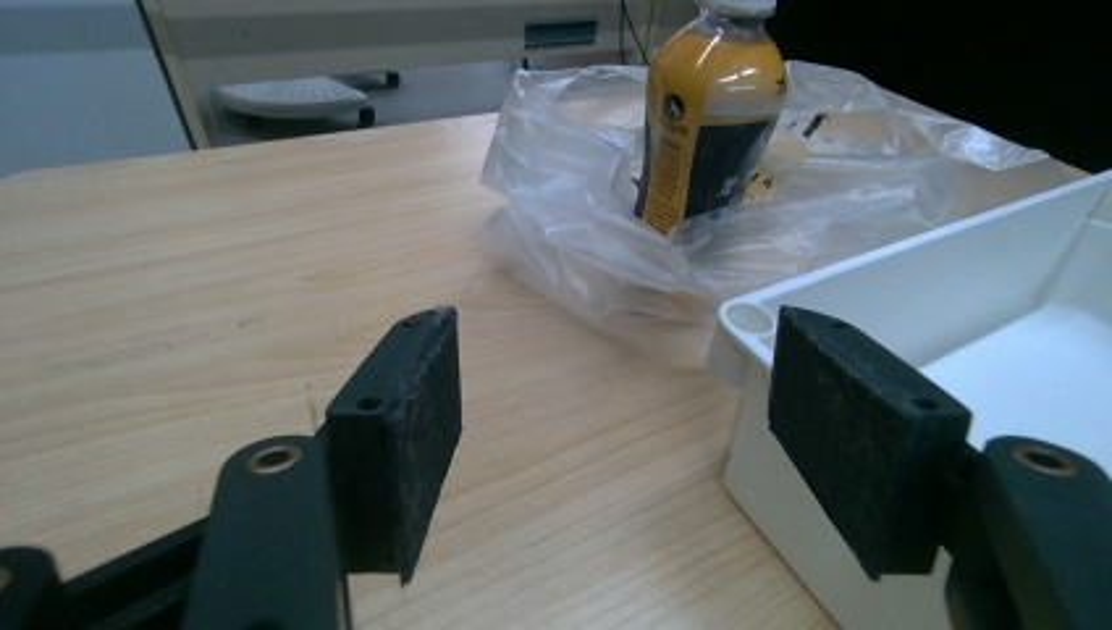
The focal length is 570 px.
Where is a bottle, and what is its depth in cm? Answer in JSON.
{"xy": [717, 90], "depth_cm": 22.5}
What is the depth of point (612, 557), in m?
0.21
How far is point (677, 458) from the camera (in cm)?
24.4
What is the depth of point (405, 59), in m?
1.39
